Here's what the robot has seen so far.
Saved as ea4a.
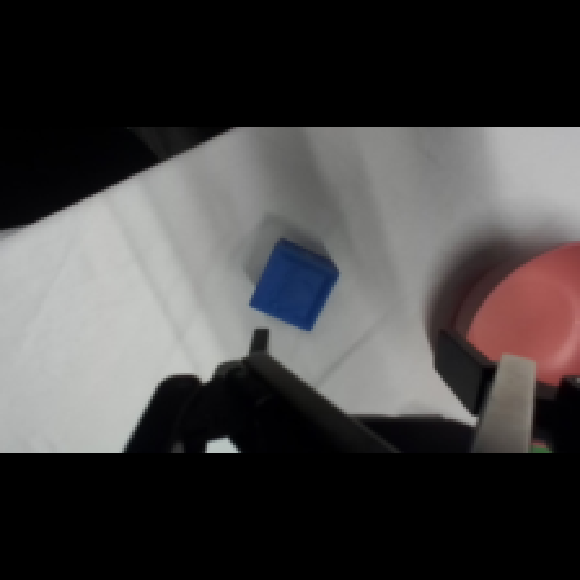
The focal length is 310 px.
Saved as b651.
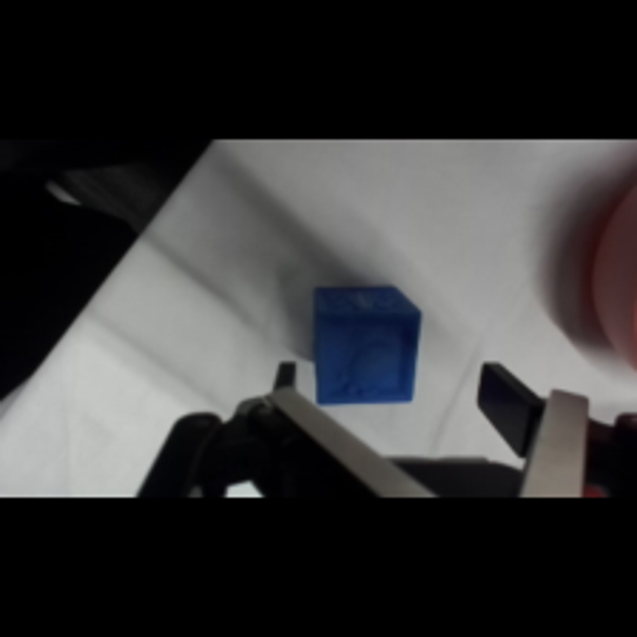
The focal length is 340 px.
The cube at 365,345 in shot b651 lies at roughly 187 millimeters from the camera.
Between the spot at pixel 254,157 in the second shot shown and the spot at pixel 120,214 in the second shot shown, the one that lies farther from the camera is the spot at pixel 120,214 in the second shot shown.
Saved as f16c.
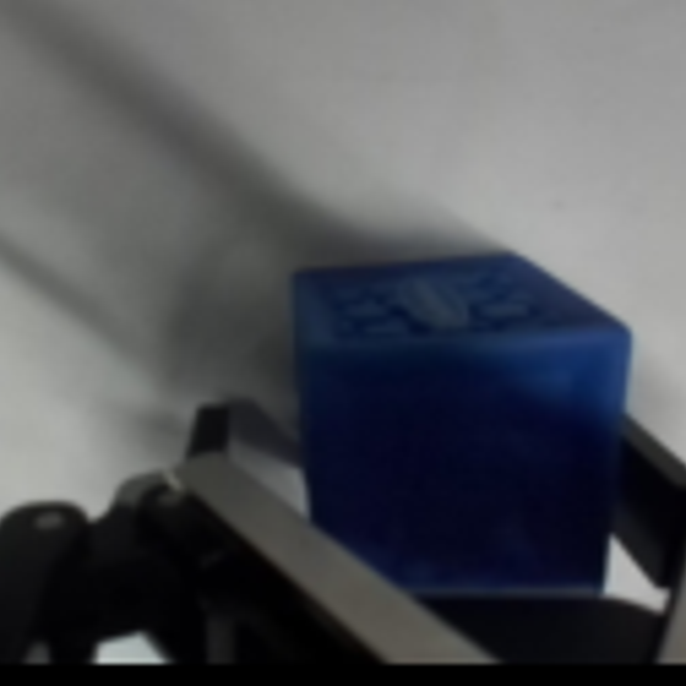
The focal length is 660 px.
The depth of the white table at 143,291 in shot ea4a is 308 millimeters.
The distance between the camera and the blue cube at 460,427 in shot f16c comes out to 118 millimeters.
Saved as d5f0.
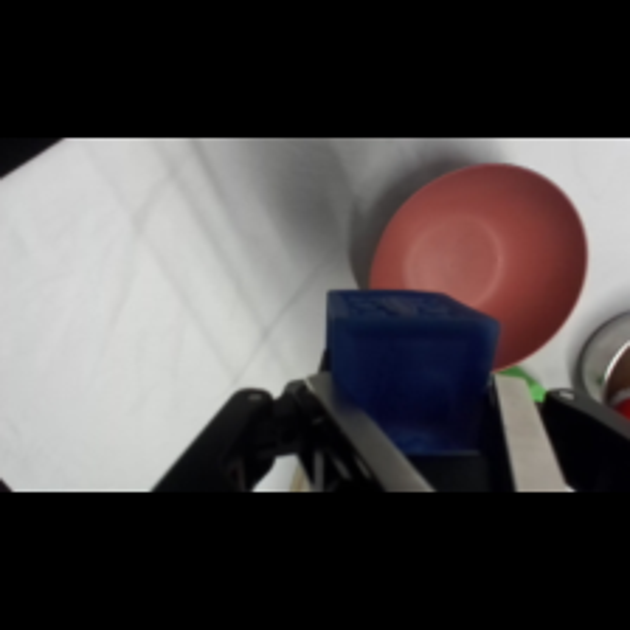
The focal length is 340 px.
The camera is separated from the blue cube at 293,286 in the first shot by 252 millimeters.
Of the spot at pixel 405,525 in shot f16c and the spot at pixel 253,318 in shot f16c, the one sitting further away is the spot at pixel 253,318 in shot f16c.
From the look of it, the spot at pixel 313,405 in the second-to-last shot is 114 millimeters from the camera.
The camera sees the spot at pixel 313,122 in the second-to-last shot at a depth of 144 millimeters.
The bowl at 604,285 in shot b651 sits 203 millimeters from the camera.
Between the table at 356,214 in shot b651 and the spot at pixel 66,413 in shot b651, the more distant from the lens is the spot at pixel 66,413 in shot b651.
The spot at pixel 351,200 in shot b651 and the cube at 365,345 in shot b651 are 90 millimeters apart.
